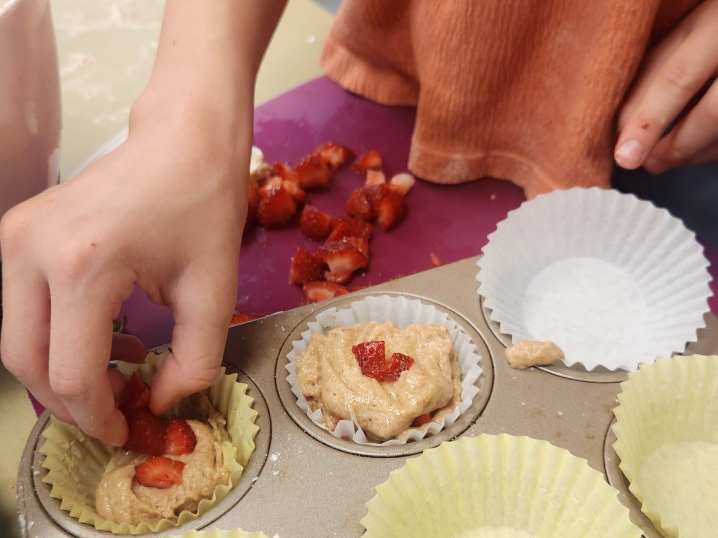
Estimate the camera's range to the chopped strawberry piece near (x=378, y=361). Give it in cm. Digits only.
24.9
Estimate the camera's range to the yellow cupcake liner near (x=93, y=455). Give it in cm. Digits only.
24.7
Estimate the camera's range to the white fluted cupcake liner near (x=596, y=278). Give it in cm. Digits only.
29.3
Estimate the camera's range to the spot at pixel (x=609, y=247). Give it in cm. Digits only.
29.5
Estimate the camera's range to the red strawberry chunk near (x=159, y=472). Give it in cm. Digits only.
23.3
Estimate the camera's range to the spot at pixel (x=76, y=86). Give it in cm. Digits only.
38.9
